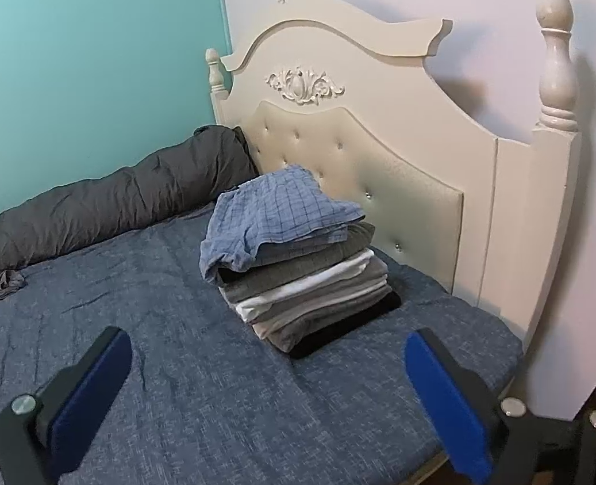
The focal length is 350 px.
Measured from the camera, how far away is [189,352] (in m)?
0.647

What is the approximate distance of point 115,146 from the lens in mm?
1324

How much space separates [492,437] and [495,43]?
0.627 metres

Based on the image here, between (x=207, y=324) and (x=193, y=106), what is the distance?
42.23 inches

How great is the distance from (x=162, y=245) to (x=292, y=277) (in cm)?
66.7

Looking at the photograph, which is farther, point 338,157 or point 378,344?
point 338,157

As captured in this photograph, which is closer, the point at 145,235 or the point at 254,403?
the point at 254,403

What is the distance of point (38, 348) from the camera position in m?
0.655

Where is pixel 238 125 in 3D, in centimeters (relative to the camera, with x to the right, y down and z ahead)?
(-23.0, -46.0, 133.4)

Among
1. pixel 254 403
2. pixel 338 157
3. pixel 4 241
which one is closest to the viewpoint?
pixel 254 403

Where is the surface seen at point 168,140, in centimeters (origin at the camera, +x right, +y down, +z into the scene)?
(-55.9, -44.2, 143.0)

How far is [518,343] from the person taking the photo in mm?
496

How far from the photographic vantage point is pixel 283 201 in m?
0.552

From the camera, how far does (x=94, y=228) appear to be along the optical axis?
3.562ft

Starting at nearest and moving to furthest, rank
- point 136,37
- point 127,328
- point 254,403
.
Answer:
point 254,403
point 127,328
point 136,37

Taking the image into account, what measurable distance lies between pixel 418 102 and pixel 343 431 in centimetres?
55.1

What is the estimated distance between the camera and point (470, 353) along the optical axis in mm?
508

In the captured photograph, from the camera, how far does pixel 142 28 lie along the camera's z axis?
1.181m

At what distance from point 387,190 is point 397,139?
0.113 meters

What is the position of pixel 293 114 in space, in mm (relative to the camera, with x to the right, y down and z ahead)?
(-8, -353, 941)

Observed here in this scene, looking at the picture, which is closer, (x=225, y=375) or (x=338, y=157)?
(x=225, y=375)

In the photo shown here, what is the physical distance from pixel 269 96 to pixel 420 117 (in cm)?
58.2

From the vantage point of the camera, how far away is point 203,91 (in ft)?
4.667
